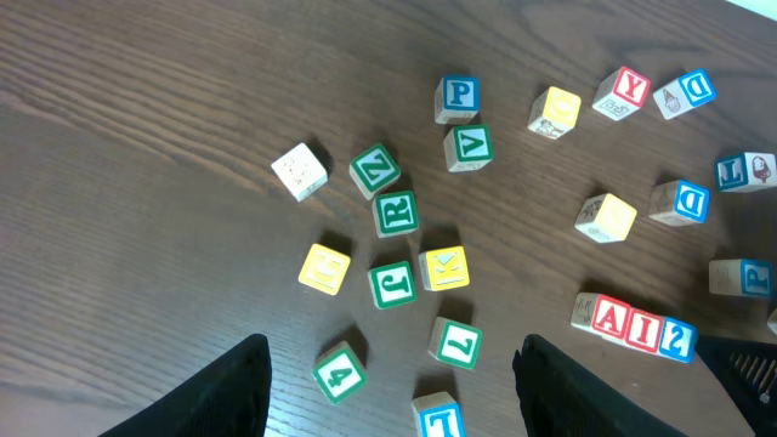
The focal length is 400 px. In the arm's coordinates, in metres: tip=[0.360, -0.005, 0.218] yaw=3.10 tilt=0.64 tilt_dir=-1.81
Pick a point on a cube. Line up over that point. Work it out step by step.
Cube: pixel (556, 105)
Where the gripper would land: (348, 309)
Error right in the image ≈ 0.166 m
Error up in the image ≈ 0.169 m
Image right, in the arm's axes = (cos(yaw), sin(yaw)) = (cos(3.10), sin(3.10)) = (-0.999, 0.042)
Image up, in the arm's axes = (-sin(yaw), cos(yaw)) = (-0.042, -0.999)
Move = error right × image right + error up × image up = 0.166 × (-0.999, 0.042) + 0.169 × (-0.042, -0.999) = (-0.173, -0.162) m
Target = tip + move = (0.360, -0.005) + (-0.173, -0.162) = (0.187, -0.167) m
Distance to move = √((-0.173)² + (-0.162)²) = 0.237 m
Lined up before moving (within 0.02 m)? 0.237 ≥ 0.02, so no
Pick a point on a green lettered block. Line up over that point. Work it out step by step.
Green lettered block: pixel (392, 284)
Where the gripper would land: (348, 309)
Error right in the image ≈ 0.030 m
Error up in the image ≈ 0.019 m
Image right, in the arm's axes = (cos(yaw), sin(yaw)) = (cos(3.10), sin(3.10)) = (-0.999, 0.042)
Image up, in the arm's axes = (-sin(yaw), cos(yaw)) = (-0.042, -0.999)
Move = error right × image right + error up × image up = 0.030 × (-0.999, 0.042) + 0.019 × (-0.042, -0.999) = (-0.031, -0.018) m
Target = tip + move = (0.360, -0.005) + (-0.031, -0.018) = (0.329, -0.023) m
Distance to move = √((-0.031)² + (-0.018)²) = 0.036 m
Lined up before moving (within 0.02 m)? 0.036 ≥ 0.02, so no
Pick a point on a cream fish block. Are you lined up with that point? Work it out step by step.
Cream fish block: pixel (608, 214)
Where the gripper would land: (348, 309)
Error right in the image ≈ 0.207 m
Error up in the image ≈ 0.078 m
Image right, in the arm's axes = (cos(yaw), sin(yaw)) = (cos(3.10), sin(3.10)) = (-0.999, 0.042)
Image up, in the arm's axes = (-sin(yaw), cos(yaw)) = (-0.042, -0.999)
Move = error right × image right + error up × image up = 0.207 × (-0.999, 0.042) + 0.078 × (-0.042, -0.999) = (-0.210, -0.069) m
Target = tip + move = (0.360, -0.005) + (-0.210, -0.069) = (0.150, -0.074) m
Distance to move = √((-0.210)² + (-0.069)²) = 0.221 m
Lined up (within 0.02 m)? 0.221 ≥ 0.02, so no
